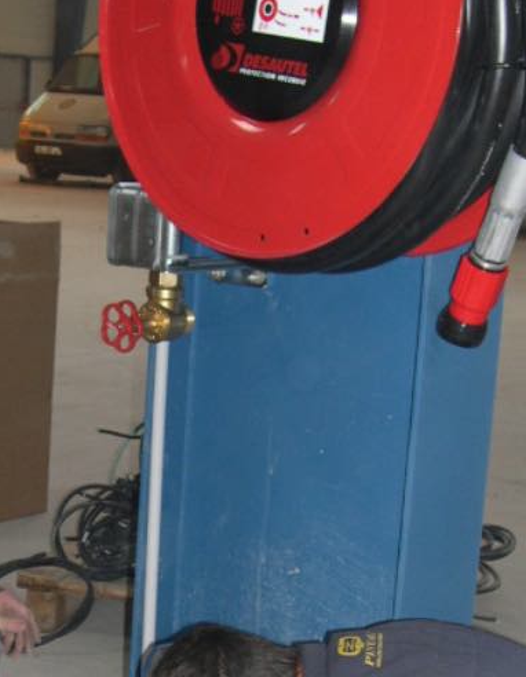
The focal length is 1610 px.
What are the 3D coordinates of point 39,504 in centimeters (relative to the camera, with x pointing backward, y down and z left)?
(-571, 59, 80)

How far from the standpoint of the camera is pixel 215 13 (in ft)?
8.20

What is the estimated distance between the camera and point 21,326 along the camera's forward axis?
5.40 meters

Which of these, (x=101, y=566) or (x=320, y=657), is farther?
(x=101, y=566)

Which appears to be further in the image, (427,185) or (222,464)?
(222,464)

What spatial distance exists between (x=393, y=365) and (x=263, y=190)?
0.39 meters

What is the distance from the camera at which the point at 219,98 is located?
8.19 ft

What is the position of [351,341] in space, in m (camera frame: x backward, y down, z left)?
(-2.68, 0.01, -0.15)

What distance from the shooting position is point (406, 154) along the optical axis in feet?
7.42

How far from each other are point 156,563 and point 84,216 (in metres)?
13.6

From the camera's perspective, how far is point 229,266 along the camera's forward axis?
2715mm

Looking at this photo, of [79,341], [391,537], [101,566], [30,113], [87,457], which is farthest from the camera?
[30,113]

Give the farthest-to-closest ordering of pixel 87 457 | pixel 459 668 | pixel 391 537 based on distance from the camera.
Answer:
pixel 87 457, pixel 391 537, pixel 459 668

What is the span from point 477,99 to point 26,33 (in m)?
27.5

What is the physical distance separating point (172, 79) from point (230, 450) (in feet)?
2.18

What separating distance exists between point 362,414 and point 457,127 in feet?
1.91

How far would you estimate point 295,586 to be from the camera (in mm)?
2782

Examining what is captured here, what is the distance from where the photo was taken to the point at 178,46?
2549 millimetres

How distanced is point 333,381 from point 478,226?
0.40 m

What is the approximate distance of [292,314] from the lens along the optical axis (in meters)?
2.74

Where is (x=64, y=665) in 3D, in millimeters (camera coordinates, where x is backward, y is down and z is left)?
(-4363, 900, 547)

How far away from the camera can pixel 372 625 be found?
8.40 feet

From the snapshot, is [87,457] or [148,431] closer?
[148,431]
